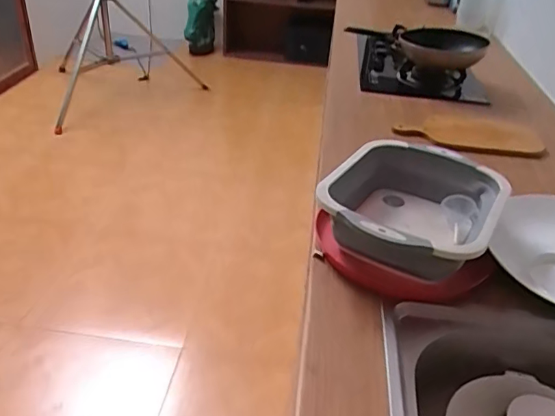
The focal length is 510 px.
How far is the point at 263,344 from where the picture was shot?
176.5cm

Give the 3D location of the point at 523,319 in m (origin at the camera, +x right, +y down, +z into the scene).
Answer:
(0.384, 0.175, 0.802)

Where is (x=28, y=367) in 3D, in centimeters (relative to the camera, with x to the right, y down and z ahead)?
(-83.8, 53.6, 172.4)

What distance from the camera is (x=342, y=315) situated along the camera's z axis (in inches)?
31.16

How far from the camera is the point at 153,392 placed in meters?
1.655

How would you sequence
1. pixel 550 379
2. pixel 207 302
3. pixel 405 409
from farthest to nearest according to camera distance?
pixel 207 302
pixel 550 379
pixel 405 409

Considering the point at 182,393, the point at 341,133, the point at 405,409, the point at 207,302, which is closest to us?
the point at 405,409

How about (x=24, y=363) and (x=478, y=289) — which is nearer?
(x=478, y=289)

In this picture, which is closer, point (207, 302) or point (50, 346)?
point (50, 346)

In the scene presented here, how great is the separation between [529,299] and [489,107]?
3.134 ft

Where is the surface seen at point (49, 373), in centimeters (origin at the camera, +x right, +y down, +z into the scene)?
(-76.1, 55.4, 171.0)

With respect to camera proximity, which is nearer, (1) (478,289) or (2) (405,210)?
(1) (478,289)

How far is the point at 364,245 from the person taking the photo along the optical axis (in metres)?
0.816

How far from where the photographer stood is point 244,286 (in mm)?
1970

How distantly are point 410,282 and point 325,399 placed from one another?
0.256m

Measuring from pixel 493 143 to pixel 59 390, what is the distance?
4.930 ft

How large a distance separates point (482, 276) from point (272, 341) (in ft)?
3.454

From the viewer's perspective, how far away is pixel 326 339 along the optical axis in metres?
0.754

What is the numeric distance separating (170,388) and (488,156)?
1.201 metres

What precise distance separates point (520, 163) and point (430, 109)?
319 mm

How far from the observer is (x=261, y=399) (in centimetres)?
161.5

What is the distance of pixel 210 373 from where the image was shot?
1.710m

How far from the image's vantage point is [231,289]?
1959mm
